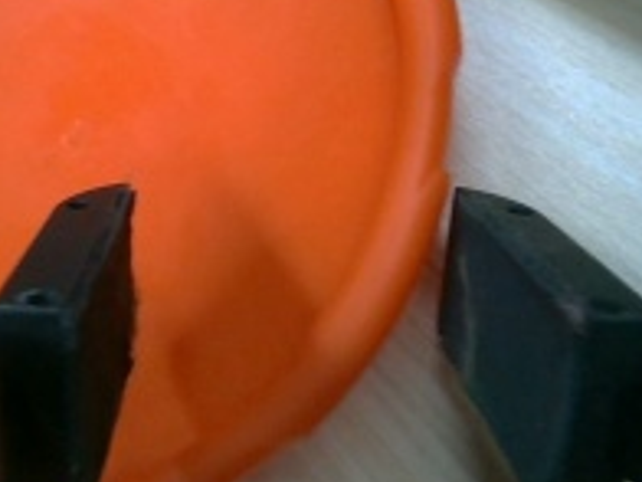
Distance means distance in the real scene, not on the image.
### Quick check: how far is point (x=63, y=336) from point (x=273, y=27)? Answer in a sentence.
I'd say 3.2 inches.

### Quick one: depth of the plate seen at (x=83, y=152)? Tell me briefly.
5.3 inches from the camera.

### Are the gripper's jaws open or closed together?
The gripper's jaws are open, with a gap between them.

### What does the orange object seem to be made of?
Plastic

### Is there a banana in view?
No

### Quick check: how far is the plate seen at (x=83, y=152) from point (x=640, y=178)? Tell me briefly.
Looks like 3.8 inches.

